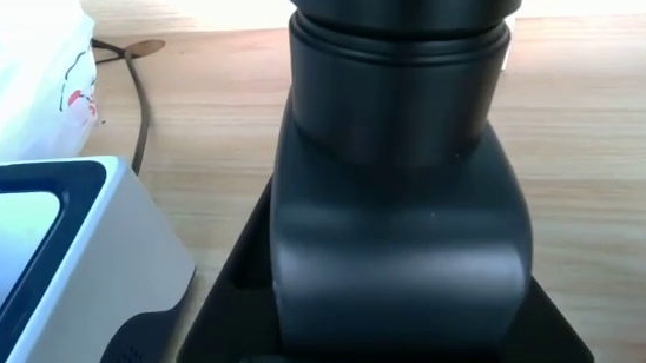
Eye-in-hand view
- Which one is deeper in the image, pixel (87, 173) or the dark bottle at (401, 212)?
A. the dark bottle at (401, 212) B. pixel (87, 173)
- B
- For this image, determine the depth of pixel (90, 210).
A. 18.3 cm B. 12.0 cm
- B
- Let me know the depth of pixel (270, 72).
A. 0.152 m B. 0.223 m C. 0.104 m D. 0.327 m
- D
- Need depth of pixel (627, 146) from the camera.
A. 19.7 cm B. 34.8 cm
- A
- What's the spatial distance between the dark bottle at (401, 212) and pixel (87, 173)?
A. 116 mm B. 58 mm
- A
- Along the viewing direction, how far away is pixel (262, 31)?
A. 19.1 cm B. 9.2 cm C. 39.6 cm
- C
